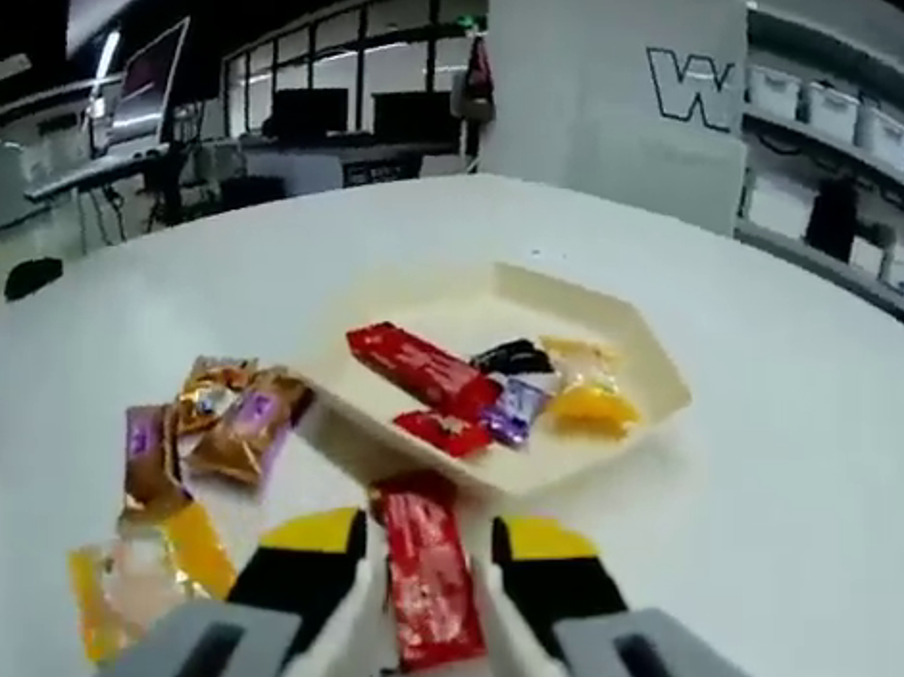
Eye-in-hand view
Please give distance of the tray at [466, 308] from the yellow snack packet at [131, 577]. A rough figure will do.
27cm
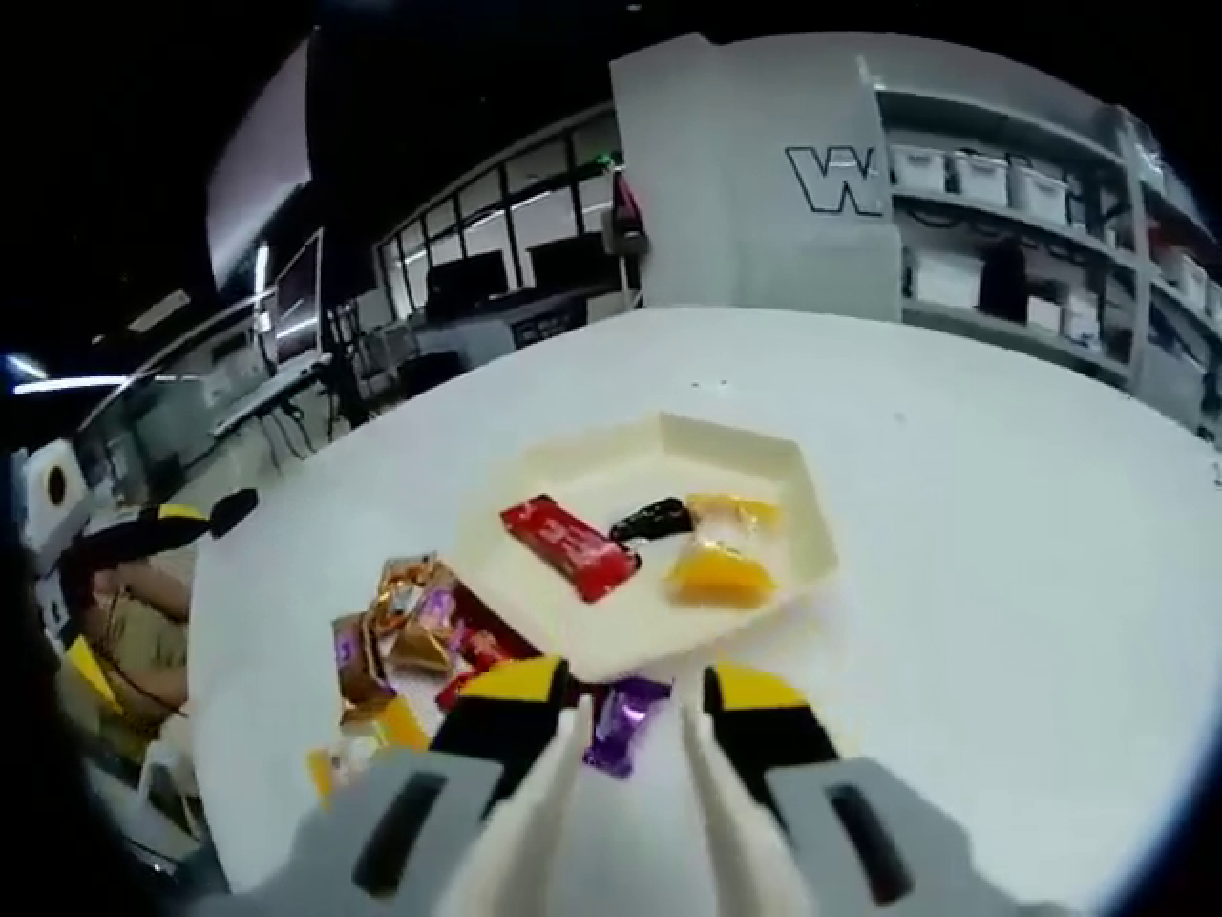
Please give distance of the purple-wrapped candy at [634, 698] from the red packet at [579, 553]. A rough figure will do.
9cm
